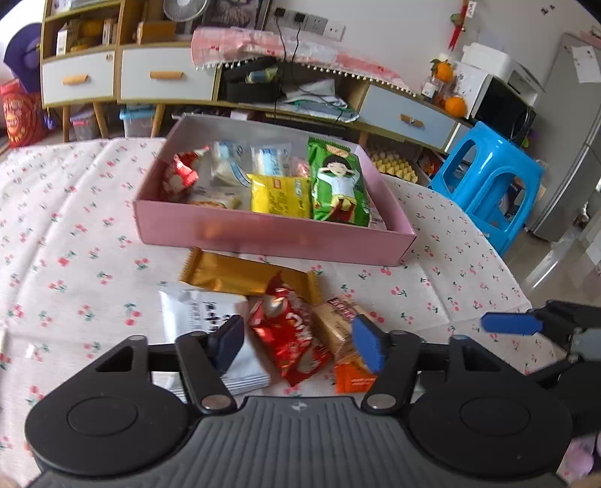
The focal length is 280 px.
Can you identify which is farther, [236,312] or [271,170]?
[271,170]

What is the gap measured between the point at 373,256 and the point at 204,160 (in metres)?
0.195

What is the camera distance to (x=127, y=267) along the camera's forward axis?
0.189 meters

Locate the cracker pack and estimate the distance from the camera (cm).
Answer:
(338, 327), 17.8 cm

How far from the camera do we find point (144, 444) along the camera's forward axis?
41 millimetres

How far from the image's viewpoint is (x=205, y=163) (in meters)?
0.266

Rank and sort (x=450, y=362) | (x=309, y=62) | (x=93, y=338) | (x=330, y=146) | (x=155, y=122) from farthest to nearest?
(x=155, y=122) > (x=309, y=62) > (x=330, y=146) > (x=93, y=338) > (x=450, y=362)

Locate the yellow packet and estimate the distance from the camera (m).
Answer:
(280, 195), 0.248 m

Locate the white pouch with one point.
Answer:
(209, 327)

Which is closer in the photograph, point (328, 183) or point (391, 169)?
point (328, 183)

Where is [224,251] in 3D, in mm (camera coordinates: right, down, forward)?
(-61, -3, 230)

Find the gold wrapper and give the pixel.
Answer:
[244, 274]

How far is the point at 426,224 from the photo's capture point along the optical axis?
359mm

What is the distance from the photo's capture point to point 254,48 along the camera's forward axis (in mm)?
727

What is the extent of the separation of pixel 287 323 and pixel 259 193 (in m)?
0.129

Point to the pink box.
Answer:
(271, 232)

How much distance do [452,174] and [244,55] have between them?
95.2 cm

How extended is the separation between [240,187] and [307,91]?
835 millimetres

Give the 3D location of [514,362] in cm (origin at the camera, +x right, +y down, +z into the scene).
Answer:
(24.0, 11.8, 22.3)

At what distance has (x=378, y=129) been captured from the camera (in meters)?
1.014

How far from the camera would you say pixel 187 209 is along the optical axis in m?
0.191

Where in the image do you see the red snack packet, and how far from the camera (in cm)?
[291,334], 16.8 cm

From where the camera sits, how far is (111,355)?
2.93 inches
